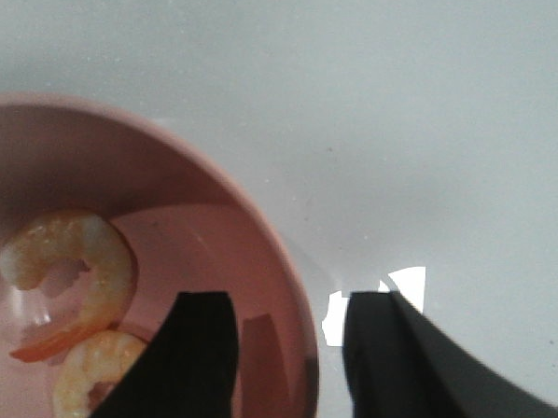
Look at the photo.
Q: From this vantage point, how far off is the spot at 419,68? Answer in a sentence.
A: That's 16.3 cm.
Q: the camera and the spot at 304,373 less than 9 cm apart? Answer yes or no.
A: No
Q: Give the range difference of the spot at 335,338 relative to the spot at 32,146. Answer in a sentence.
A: That's about 4.9 cm.
